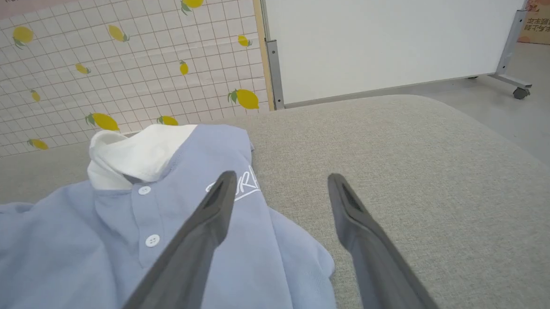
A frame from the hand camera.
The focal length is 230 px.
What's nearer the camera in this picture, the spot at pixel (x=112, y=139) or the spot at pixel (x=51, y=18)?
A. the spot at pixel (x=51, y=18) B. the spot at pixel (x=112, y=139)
B

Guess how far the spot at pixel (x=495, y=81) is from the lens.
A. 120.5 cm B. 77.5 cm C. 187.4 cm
A

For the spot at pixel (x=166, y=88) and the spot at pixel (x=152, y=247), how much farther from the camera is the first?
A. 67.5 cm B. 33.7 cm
A

